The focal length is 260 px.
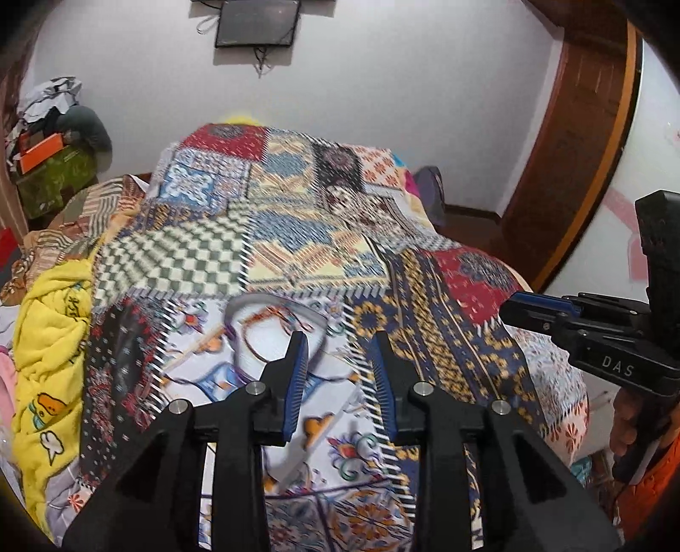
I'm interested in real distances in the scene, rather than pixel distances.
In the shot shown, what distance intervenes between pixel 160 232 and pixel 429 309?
396mm

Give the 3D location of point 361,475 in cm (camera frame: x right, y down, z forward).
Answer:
(1.6, 16.2, 16.3)

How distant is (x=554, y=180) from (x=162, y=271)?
2.158 meters

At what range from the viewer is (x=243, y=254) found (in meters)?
0.304

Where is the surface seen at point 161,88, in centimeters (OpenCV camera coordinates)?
(-97.2, -100.1, 88.4)

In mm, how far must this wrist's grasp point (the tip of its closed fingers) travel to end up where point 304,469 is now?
122

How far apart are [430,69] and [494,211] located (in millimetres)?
1414

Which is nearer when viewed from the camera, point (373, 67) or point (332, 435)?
point (332, 435)

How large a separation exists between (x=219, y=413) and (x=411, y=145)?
1.747m

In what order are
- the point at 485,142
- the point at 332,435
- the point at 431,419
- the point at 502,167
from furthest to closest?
the point at 502,167
the point at 485,142
the point at 332,435
the point at 431,419

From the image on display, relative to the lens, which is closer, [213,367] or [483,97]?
[213,367]

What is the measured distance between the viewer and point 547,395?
0.204 metres

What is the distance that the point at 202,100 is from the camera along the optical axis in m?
1.029

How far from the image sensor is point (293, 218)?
0.393m

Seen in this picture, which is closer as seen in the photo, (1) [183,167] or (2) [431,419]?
(2) [431,419]

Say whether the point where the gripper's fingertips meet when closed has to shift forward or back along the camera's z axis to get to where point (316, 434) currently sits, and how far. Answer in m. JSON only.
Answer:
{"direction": "forward", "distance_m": 0.056}

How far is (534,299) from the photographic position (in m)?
0.156

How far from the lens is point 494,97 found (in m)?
1.270

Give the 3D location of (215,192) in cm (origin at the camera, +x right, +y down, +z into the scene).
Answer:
(-29.3, -19.0, 53.6)

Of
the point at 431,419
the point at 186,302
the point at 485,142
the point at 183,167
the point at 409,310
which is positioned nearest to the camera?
the point at 431,419

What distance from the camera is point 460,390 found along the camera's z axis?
23.7 cm

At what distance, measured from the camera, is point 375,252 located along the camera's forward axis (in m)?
0.360

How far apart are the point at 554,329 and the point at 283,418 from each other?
0.152m

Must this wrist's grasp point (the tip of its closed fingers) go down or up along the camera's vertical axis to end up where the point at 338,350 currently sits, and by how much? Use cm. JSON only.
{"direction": "down", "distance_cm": 4.5}

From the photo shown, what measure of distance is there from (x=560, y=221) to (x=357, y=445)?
1914 mm

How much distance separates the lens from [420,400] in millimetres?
70

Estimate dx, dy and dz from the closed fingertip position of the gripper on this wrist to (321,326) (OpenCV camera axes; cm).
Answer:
(-1.8, 1.4, 11.0)
